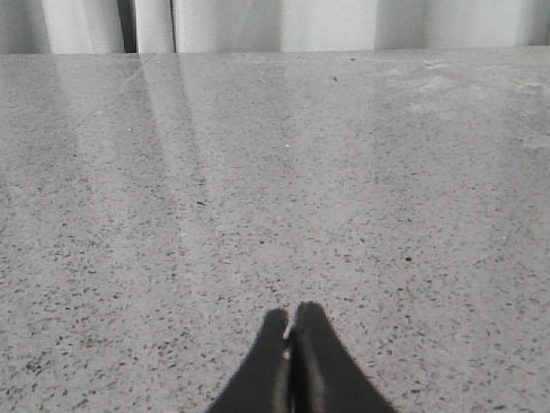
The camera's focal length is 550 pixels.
Okay, the spot at pixel (223, 50) versus the spot at pixel (340, 316): which one's closer to the camera?
Answer: the spot at pixel (340, 316)
Is the spot at pixel (247, 371) more remote from the camera than the spot at pixel (79, 341)? (yes/no)
Answer: no
The spot at pixel (513, 267) or the spot at pixel (366, 128), farther from camera?
Answer: the spot at pixel (366, 128)
How far off is the spot at pixel (309, 324) from whoever took this picture?
Answer: 0.10 m
Find the real distance, not the image one, between the spot at pixel (340, 316) and the spot at pixel (309, 324).
Answer: 0.14 m
